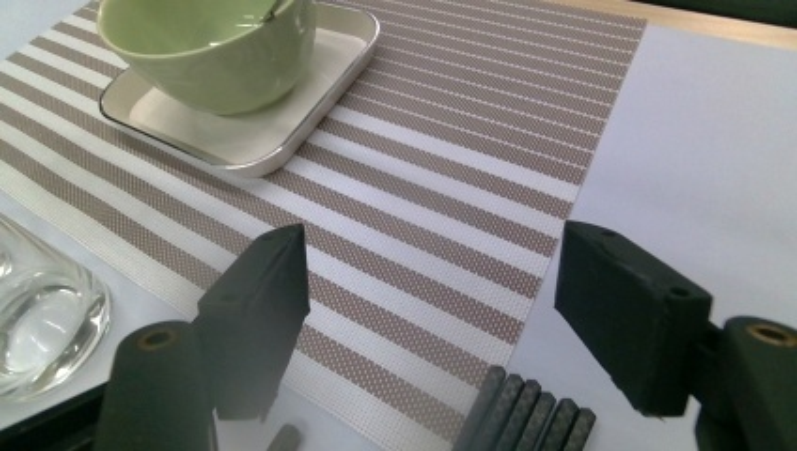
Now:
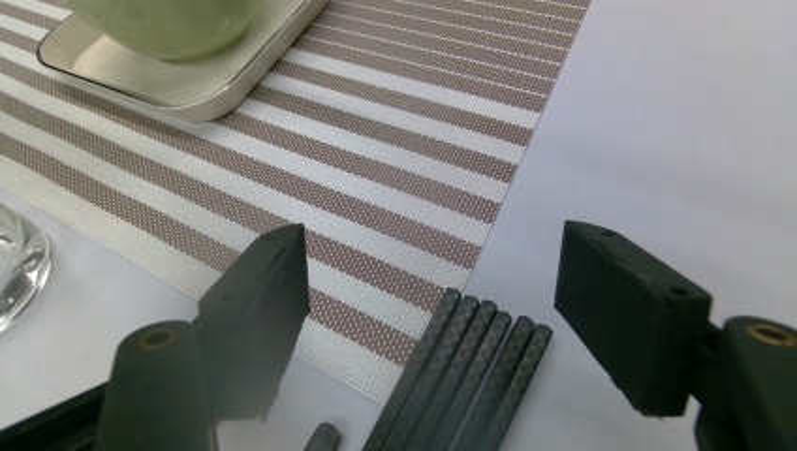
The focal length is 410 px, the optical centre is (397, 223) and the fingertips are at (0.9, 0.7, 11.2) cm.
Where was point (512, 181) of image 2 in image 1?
[553, 255]
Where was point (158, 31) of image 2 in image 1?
[214, 90]
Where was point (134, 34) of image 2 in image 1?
[190, 94]
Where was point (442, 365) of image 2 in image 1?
[489, 443]
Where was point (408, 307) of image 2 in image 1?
[438, 371]
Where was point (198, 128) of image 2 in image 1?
[248, 184]
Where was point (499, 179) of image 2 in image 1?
[540, 252]
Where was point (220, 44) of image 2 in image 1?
[271, 100]
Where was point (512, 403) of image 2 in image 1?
out of view
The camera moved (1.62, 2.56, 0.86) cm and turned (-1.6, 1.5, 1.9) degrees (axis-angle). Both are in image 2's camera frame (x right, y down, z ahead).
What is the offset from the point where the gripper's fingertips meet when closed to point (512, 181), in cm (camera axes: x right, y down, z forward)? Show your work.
Same point in image 1: (553, 255)
Lens distortion: small
With the camera's turn undone = (553, 255) rotated by (1.6, -1.5, -1.9) degrees = (541, 238)
Disparity in y = 238 - 181 = 57 px
Pixels from centre = 238 - 223 = 15 px
Depth = (focal length · move down - pixels from centre · move ahead) / disparity = (410 · 2.56 - 15 · 0.86) / 57 = (1049.6 - 12.9) / 57 = 1036.7 / 57 = 18.2 cm
Right of the camera = (x - centre x) · depth / focal length = (512 - 397) · 18.2 / 410 = 5.1 cm
Down from the camera = (y - centre y) · depth / focal length = (181 - 223) · 18.2 / 410 = -1.9 cm
Offset = (right, down, depth) - fingertips = (5.1, -1.9, 18.2) - (0.9, 0.7, 11.2) = (4.2, -2.6, 7.0) cm
Would closing now pinch that exact spot? no
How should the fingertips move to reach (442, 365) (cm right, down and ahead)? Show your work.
Same point in image 1: (489, 443)
Lens distortion: small
With the camera's turn undone = (489, 443) rotated by (1.6, -1.5, -1.9) degrees = (483, 424)
Disparity in y = 424 - 365 = 59 px
Pixels from centre = 424 - 223 = 201 px
Depth = (focal length · move down - pixels from centre · move ahead) / disparity = (410 · 2.56 - 201 · 0.86) / 59 = (1049.6 - 172.86) / 59 = 876.74 / 59 = 14.9 cm
Right of the camera = (x - centre x) · depth / focal length = (442 - 397) · 14.9 / 410 = 1.6 cm
Down from the camera = (y - centre y) · depth / focal length = (365 - 223) · 14.9 / 410 = 5.2 cm
Offset = (right, down, depth) - fingertips = (1.6, 5.2, 14.9) - (0.9, 0.7, 11.2) = (0.7, 4.5, 3.7) cm
Would closing now pinch that exact spot? no
